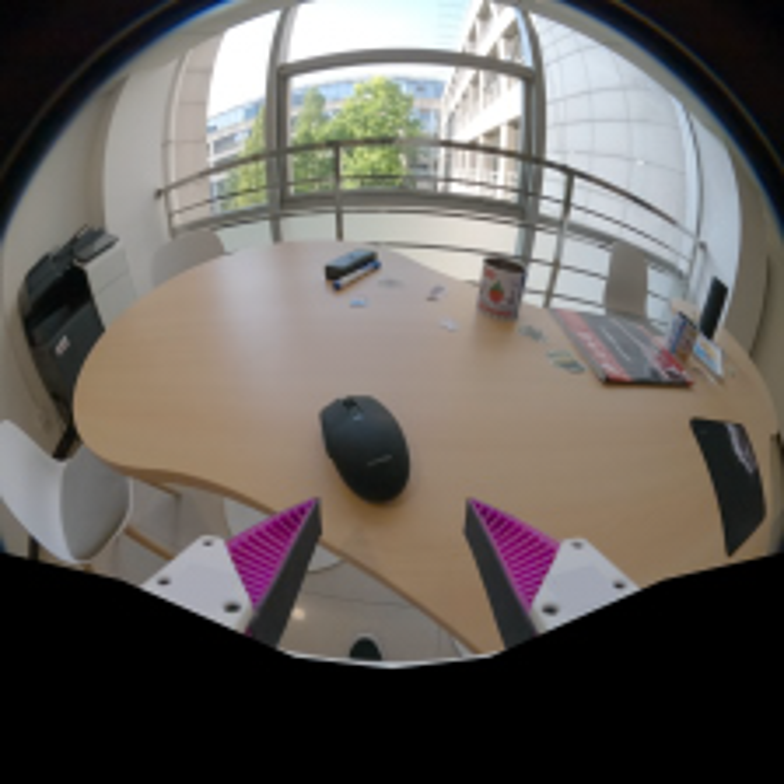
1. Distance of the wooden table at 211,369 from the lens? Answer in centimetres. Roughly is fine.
Its depth is about 36 centimetres.
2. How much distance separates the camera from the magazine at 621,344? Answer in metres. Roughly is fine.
About 0.42 metres.
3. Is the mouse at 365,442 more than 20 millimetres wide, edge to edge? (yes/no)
Yes.
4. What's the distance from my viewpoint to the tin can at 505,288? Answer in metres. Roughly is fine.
0.42 metres from the camera.
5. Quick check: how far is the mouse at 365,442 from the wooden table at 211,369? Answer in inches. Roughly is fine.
My estimate is 10 inches.
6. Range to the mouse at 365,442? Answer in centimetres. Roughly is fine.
It's about 23 centimetres away.
